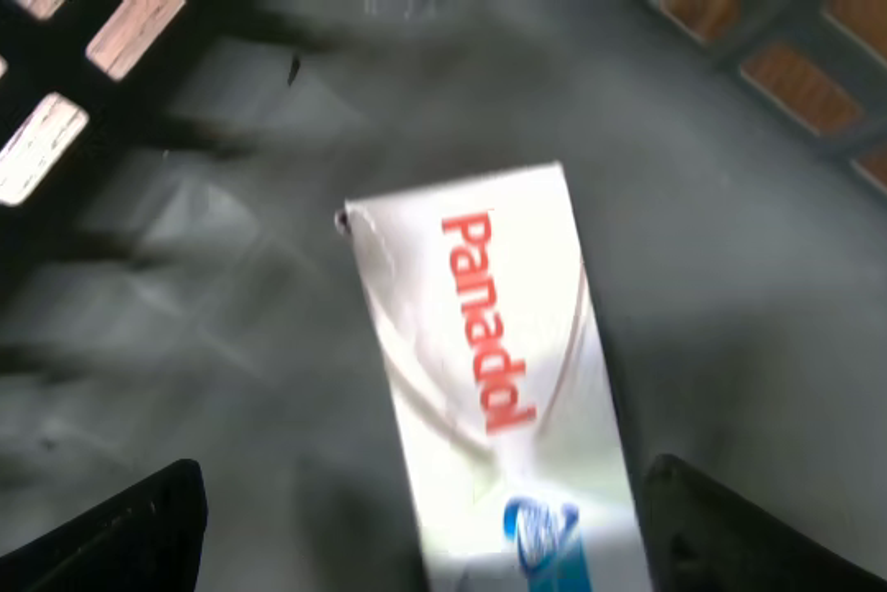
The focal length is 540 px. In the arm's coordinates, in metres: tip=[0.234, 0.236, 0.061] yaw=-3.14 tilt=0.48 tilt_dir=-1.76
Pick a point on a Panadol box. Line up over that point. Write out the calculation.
Panadol box: pixel (496, 379)
Where the gripper would land: (407, 431)
Error right in the image ≈ 0.023 m
Error up in the image ≈ 0.013 m
Image right, in the arm's axes = (cos(yaw), sin(yaw)) = (cos(-3.14), sin(-3.14)) = (-1.000, -0.002)
Image up, in the arm's axes = (-sin(yaw), cos(yaw)) = (0.002, -1.000)
Move = error right * image right + error up * image up = 0.023 * (-1.000, -0.002) + 0.013 * (0.002, -1.000) = (-0.023, -0.013) m
Target = tip + move = (0.234, 0.236) + (-0.023, -0.013) = (0.211, 0.223) m
Distance to move = sqrt((-0.023)^2 + (-0.013)^2) = 0.026 m
Lined up before the move (within 0.02 m)? 0.026 >= 0.02, so no
